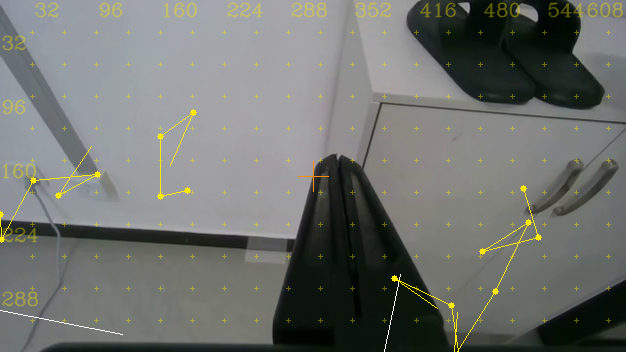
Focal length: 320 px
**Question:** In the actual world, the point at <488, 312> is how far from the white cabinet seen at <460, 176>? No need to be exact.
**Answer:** About 41 centimetres, straight-line.

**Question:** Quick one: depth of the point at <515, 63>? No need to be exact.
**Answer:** The depth is 26 centimetres.

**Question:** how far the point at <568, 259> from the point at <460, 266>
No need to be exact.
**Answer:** It comes to 15 centimetres.

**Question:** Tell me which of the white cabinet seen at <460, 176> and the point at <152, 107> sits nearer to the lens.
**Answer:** Should be the white cabinet seen at <460, 176>.

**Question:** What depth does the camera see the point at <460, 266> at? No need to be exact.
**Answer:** The depth is 43 centimetres.

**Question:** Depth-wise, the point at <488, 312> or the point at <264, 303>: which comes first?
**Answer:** the point at <488, 312>

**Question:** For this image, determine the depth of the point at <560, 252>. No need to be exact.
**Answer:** 41 centimetres or so.

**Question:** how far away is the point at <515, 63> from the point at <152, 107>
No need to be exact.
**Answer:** Approximately 51 centimetres.

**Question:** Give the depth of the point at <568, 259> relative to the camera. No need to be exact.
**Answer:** It's 42 centimetres away.

